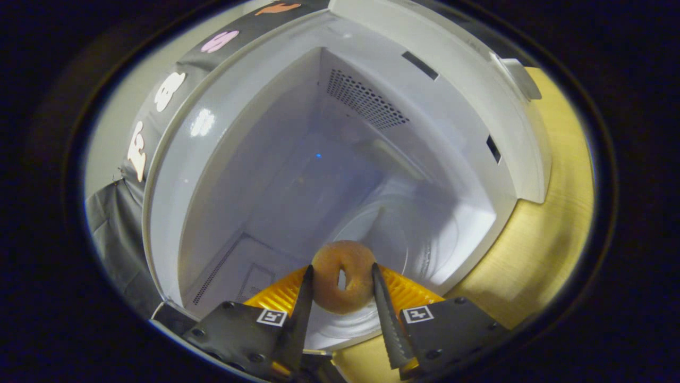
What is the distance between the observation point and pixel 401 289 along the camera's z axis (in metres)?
0.10

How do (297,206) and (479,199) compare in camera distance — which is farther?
(297,206)

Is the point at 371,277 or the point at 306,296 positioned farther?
the point at 371,277

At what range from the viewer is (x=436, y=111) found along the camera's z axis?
2.68 inches

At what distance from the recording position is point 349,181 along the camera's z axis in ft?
1.05

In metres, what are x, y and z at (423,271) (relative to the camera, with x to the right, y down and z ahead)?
(0.082, 0.085, 0.136)

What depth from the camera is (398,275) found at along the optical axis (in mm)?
115

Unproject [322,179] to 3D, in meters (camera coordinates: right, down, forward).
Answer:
(-0.034, -0.033, 0.315)

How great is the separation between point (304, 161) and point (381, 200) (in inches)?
6.20

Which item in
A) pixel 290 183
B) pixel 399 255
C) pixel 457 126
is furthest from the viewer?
pixel 290 183

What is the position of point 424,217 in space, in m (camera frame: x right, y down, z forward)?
(0.100, 0.030, 0.182)

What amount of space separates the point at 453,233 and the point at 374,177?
20.5cm

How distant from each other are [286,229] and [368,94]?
30.7cm

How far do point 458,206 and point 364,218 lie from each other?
0.532ft

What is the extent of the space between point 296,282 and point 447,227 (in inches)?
6.03

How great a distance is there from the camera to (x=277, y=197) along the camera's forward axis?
1.003ft

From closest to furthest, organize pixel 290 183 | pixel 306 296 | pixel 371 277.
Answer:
1. pixel 306 296
2. pixel 371 277
3. pixel 290 183

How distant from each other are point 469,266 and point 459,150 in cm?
12.6

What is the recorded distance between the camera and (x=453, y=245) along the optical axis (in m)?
0.13

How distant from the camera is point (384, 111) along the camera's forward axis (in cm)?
9.2

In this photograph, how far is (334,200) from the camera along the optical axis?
0.33 metres

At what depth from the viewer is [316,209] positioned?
0.33 meters

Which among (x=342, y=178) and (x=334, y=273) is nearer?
(x=334, y=273)
